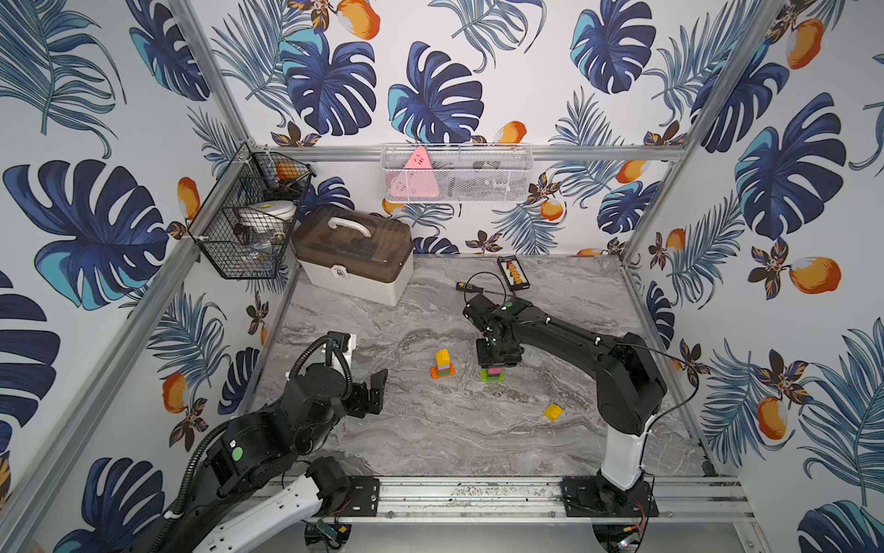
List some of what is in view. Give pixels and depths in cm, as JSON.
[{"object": "orange flat lego plate", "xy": [447, 370], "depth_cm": 91.6}, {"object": "pink triangle card", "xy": [417, 179], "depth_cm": 88.5}, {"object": "white box brown lid", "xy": [359, 253], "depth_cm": 99.9}, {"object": "black wire basket", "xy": [241, 228], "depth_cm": 95.2}, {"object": "black board yellow connectors", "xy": [513, 271], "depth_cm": 116.8}, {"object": "white object in basket", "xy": [270, 215], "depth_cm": 81.1}]
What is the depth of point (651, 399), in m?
0.514
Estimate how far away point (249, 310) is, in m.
0.978
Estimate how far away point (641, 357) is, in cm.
50.7
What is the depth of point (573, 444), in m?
0.836
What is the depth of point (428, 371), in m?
0.957
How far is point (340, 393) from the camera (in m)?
0.460
